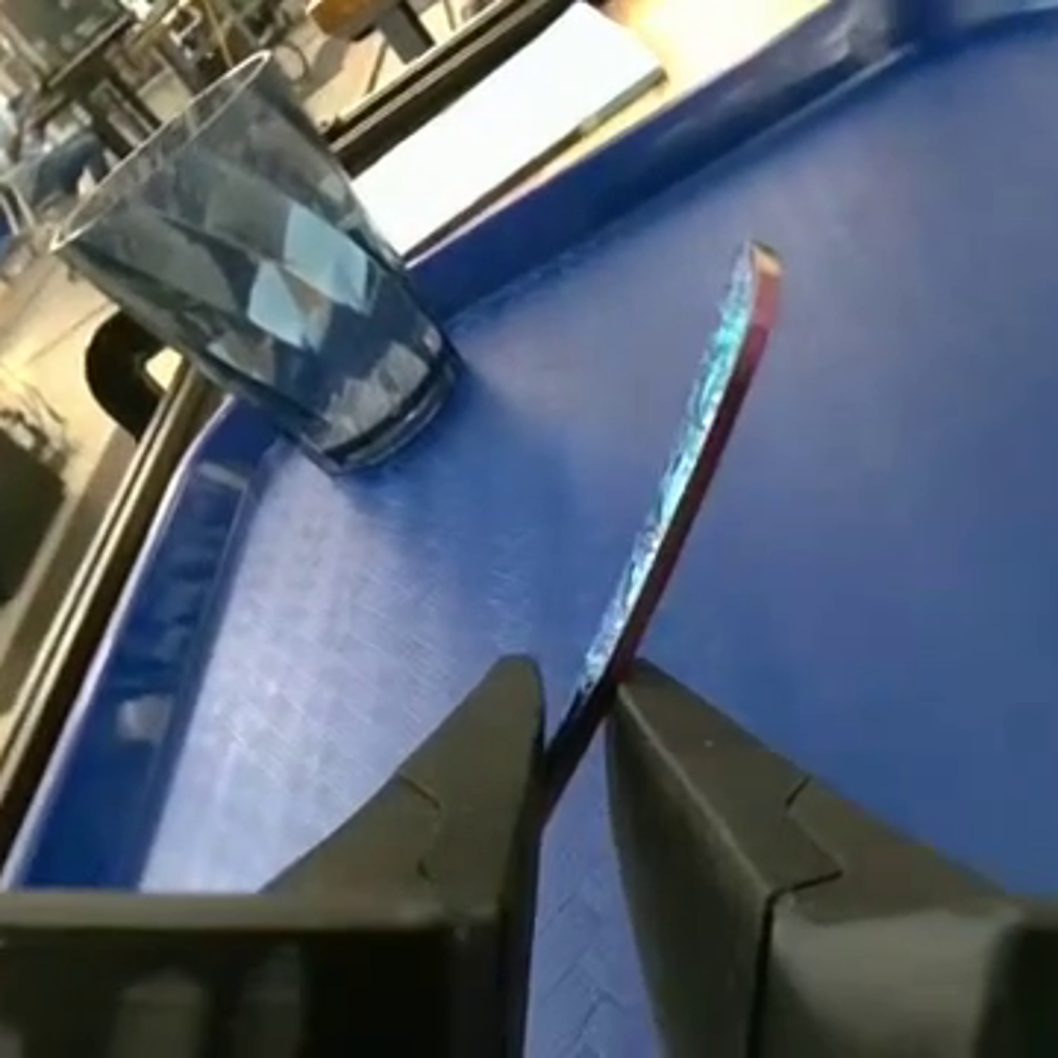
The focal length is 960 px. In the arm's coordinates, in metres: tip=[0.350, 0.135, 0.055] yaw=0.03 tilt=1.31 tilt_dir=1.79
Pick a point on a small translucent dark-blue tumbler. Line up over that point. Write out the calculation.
Small translucent dark-blue tumbler: at (268, 265)
Where the gripper would land: (820, 949)
Gap right in the picture ≈ -0.080 m
Gap up in the picture ≈ 0.197 m
Picture right, in the arm's axes = (cos(yaw), sin(yaw)) = (cos(0.03), sin(0.03)) = (1.000, 0.030)
Picture up, in the arm's axes = (-sin(yaw), cos(yaw)) = (-0.030, 1.000)
Move = gap right × picture right + gap up × picture up = -0.080 × (1.000, 0.030) + 0.197 × (-0.030, 1.000) = (-0.086, 0.195) m
New position = tip + move = (0.350, 0.135) + (-0.086, 0.195) = (0.264, 0.330) m
Distance to move = √((-0.086)² + 0.195²) = 0.213 m
Lined up before moving (within 0.02 m)? 0.213 ≥ 0.02, so no
